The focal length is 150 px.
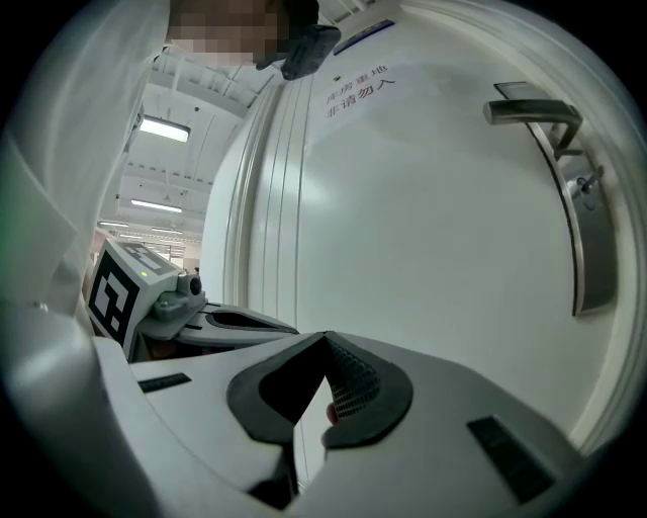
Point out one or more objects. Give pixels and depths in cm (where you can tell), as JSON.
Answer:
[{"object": "small key", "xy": [584, 184]}, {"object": "white door", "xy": [426, 224], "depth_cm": 15.9}, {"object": "printed sign", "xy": [359, 89]}, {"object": "lock plate", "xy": [595, 253]}]

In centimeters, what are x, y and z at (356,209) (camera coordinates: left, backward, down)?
(-4.6, -22.6, -7.1)

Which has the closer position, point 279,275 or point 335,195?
point 335,195

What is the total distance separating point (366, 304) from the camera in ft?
0.659

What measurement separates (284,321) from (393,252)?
274 mm

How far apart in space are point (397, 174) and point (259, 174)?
535 mm

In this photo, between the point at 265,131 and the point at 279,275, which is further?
the point at 265,131

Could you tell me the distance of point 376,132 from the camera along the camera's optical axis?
0.209 meters

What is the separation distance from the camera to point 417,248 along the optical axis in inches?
6.46

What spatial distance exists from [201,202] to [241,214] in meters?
2.923

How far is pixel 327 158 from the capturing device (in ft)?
0.920

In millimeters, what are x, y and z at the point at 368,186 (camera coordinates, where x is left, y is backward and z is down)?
(-64, -214, -105)

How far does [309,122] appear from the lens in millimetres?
340

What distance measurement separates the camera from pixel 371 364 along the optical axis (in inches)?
2.58

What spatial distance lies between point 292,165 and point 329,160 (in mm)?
139

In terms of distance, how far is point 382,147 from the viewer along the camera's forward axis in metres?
0.201

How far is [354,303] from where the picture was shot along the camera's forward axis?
0.213 m
